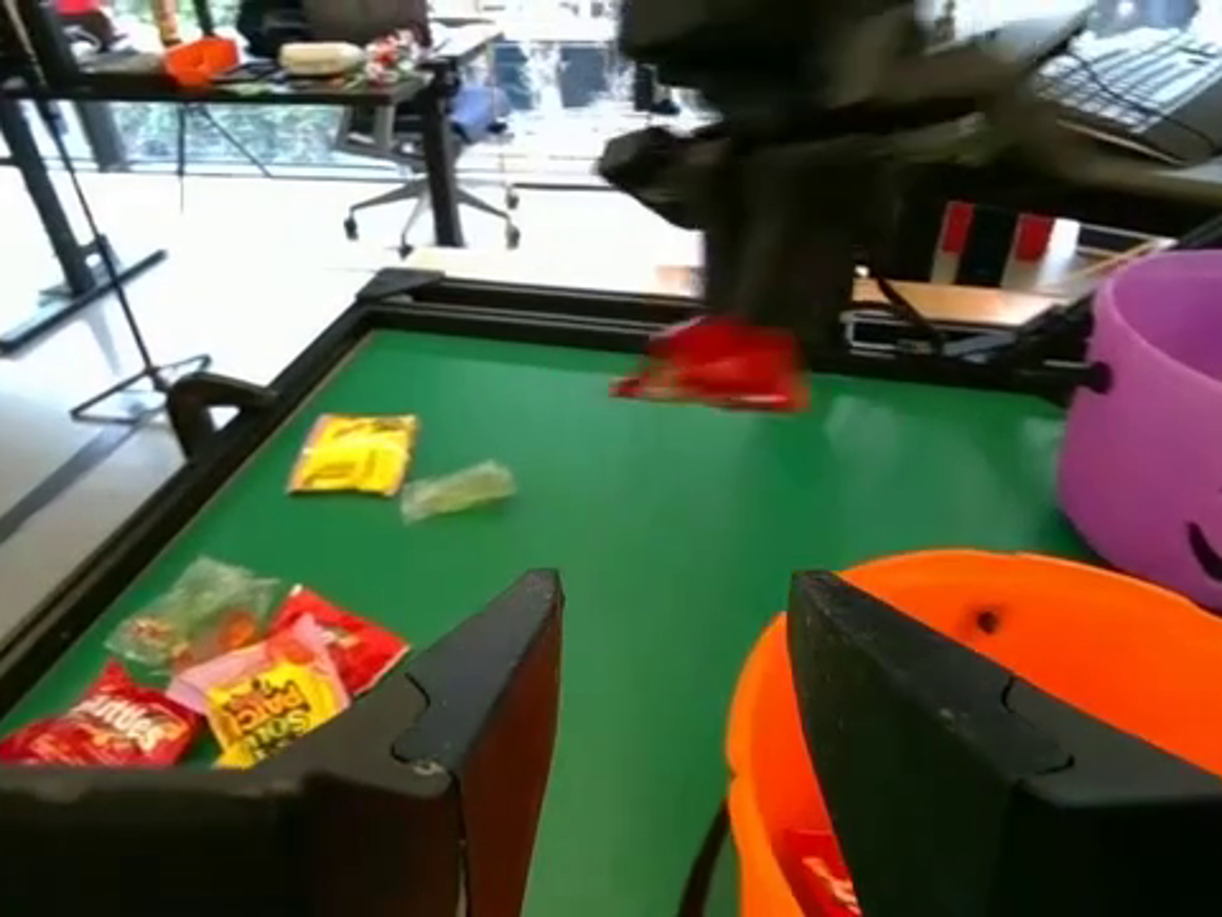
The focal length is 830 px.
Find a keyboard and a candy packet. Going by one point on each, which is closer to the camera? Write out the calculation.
Keyboard: pixel (1154, 90), depth ~ 84.6 cm
Candy packet: pixel (202, 620), depth ~ 42.4 cm
Compare the depths: 42.4 < 84.6
Closer to the camera: candy packet
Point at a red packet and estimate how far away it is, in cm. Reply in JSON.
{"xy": [367, 648], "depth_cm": 41.0}
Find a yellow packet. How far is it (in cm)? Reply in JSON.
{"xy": [355, 449], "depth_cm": 54.2}
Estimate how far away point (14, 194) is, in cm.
349.9
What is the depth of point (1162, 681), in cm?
25.6
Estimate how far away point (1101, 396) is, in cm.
40.8
